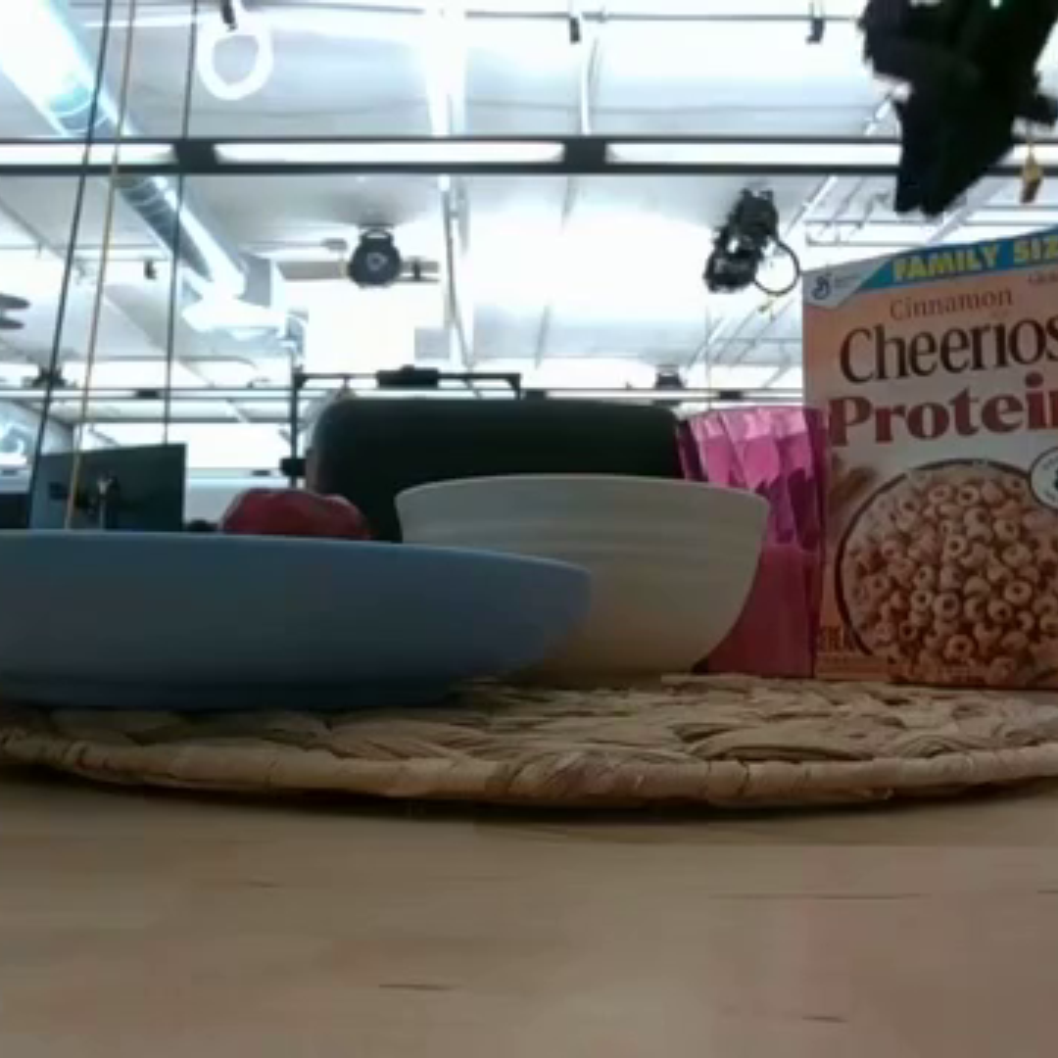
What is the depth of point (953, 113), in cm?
58.0
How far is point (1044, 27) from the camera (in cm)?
58.2
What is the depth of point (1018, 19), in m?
0.578
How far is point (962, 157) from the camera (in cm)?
65.6
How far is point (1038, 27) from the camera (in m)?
0.580
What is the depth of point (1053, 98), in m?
0.641
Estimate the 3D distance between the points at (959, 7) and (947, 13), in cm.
1.2
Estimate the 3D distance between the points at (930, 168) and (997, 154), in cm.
6.8
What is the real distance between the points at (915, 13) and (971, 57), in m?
0.088
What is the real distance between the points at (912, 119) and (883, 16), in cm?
6.9
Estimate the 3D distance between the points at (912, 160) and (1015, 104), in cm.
11.5
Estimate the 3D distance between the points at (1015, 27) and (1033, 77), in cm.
4.1
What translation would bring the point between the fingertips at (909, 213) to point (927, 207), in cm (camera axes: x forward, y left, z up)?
1.2, -1.8, 0.8
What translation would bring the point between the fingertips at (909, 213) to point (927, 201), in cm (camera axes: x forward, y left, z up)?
1.1, -1.7, 1.2
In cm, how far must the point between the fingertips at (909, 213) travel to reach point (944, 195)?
2.9
